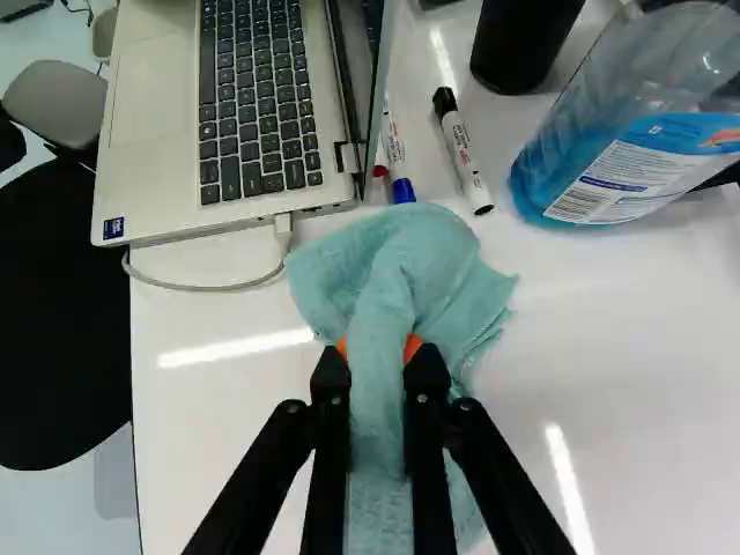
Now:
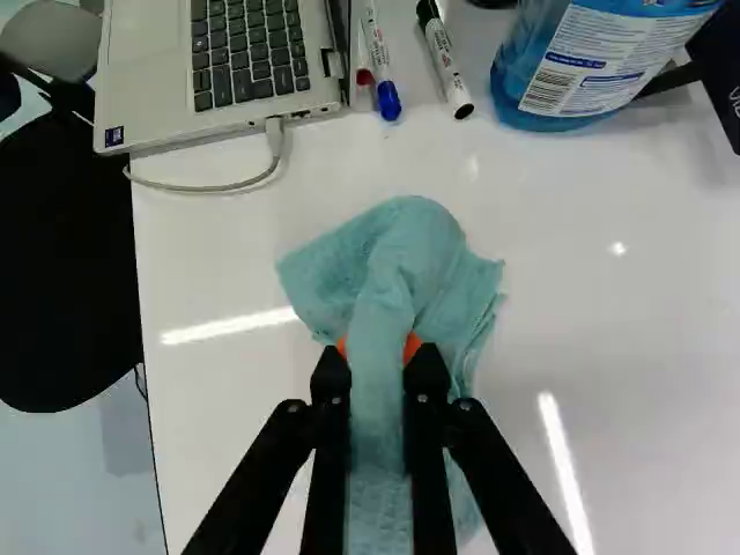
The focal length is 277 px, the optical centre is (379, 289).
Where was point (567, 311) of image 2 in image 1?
[600, 436]
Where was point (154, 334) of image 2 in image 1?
[146, 451]
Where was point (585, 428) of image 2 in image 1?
out of view
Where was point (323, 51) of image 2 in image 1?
[336, 144]
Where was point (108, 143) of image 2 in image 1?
[106, 236]
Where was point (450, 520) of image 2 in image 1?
on the gripper
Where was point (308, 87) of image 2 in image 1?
[320, 181]
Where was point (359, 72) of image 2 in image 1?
[373, 167]
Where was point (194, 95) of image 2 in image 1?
[201, 187]
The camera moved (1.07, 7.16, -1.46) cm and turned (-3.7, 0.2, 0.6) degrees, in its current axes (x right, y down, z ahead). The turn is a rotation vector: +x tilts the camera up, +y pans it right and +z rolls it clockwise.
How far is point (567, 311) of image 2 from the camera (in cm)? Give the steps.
In image 1: (600, 436)
Lens distortion: small
With the camera's turn undone = (600, 436) rotated by (3.7, -0.2, -0.6) degrees = (593, 411)
Shift in y = 411 - 311 = 100 px
Pixels from centre = 411 - 289 = 122 px
Depth = (focal length * move down - pixels from centre * move ahead) / shift = (277 * 7.16 - 122 * (-1.46)) / 100 = (1983.32 - (-178.12)) / 100 = 2161.44 / 100 = 21.6 cm
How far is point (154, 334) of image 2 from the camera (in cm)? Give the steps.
In image 1: (146, 451)
Lens distortion: small
With the camera's turn undone = (146, 451) rotated by (3.7, -0.2, -0.6) degrees = (154, 431)
Shift in y = 431 - 334 = 97 px
Pixels from centre = 431 - 289 = 142 px
Depth = (focal length * move down - pixels from centre * move ahead) / shift = (277 * 7.16 - 142 * (-1.46)) / 97 = (1983.32 - (-207.32)) / 97 = 2190.64 / 97 = 22.6 cm
